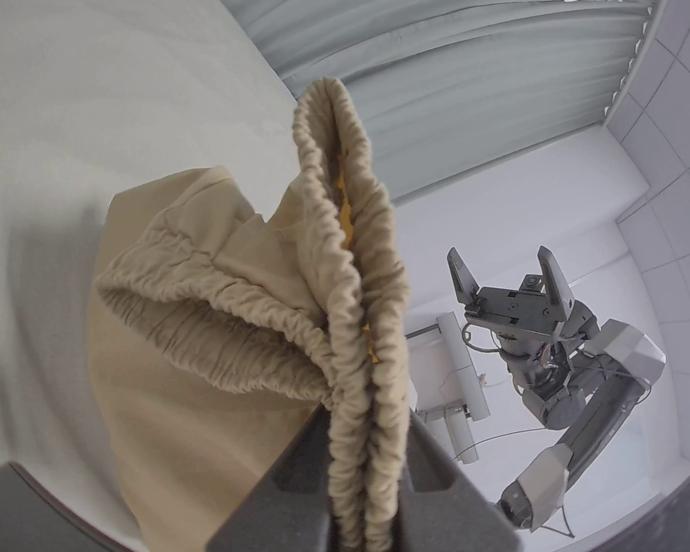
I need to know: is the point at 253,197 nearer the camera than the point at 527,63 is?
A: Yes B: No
A

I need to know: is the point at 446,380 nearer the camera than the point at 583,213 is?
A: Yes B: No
B

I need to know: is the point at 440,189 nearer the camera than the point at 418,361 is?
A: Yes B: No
A

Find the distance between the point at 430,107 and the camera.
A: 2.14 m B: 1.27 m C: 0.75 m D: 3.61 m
B

